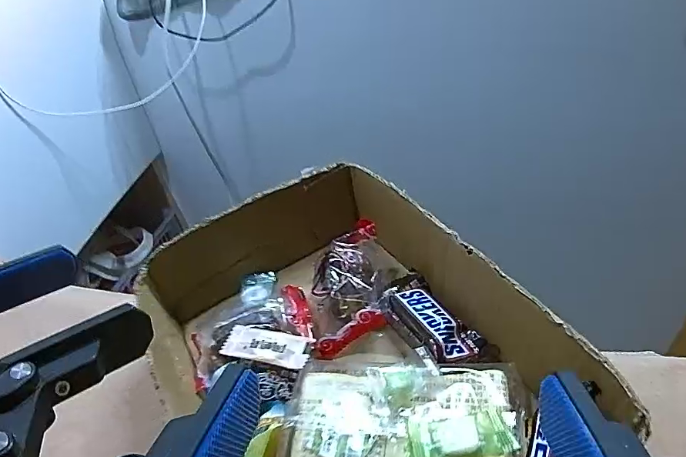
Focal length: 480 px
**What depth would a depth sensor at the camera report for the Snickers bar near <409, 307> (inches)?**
10.9

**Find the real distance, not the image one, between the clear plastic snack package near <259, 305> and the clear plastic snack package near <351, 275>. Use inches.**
2.3

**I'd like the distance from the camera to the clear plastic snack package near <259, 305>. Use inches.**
10.9

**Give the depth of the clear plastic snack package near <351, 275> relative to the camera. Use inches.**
10.9

